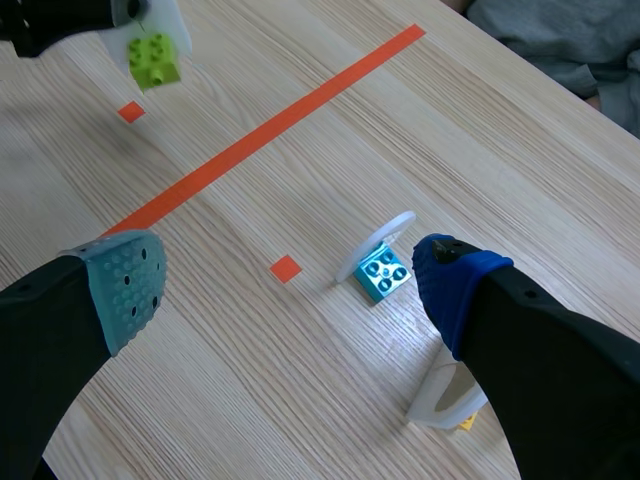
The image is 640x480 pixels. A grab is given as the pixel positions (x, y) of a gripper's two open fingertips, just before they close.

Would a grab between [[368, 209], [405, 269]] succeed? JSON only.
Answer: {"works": true}

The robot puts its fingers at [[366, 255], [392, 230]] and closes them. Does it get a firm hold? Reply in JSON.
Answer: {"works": false, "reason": "too_narrow"}

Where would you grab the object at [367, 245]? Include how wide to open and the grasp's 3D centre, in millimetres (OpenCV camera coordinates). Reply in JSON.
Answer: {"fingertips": [[367, 227], [391, 258]], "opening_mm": 29, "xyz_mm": [39, 4, 283]}

